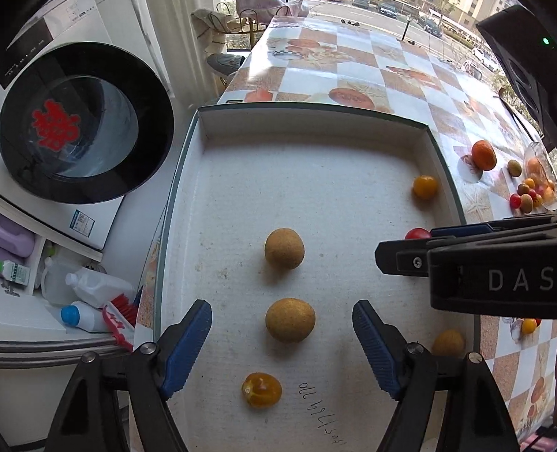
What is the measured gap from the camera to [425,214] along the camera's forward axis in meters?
0.162

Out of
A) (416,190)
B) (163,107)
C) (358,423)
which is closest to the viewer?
(358,423)

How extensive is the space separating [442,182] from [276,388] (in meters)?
0.196

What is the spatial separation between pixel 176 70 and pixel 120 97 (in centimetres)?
62.5

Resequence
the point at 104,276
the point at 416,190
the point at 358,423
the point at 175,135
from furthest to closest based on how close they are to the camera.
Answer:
the point at 175,135
the point at 104,276
the point at 416,190
the point at 358,423

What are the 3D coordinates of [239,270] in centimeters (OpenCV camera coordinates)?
(-2.5, 2.9, 14.4)

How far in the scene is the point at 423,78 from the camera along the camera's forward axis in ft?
0.850

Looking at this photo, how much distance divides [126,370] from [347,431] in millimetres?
143

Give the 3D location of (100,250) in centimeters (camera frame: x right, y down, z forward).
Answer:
(-71.8, 8.2, 70.1)

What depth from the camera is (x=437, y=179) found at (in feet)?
0.513

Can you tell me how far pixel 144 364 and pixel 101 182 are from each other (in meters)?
0.645

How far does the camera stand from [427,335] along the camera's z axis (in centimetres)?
12.5

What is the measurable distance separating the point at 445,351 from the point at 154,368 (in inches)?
6.63

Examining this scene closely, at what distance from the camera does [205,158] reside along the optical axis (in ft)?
0.592

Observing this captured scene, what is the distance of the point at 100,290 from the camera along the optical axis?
49.0 centimetres

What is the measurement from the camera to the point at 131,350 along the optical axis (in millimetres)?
395

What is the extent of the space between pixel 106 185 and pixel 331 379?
0.685 meters

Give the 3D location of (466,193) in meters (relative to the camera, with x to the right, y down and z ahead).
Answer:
(0.198, -0.039, 0.176)

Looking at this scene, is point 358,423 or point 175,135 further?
point 175,135

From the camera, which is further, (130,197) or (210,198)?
(130,197)

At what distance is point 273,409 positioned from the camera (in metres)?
0.109

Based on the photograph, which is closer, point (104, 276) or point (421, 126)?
point (421, 126)

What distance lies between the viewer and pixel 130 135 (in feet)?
1.386
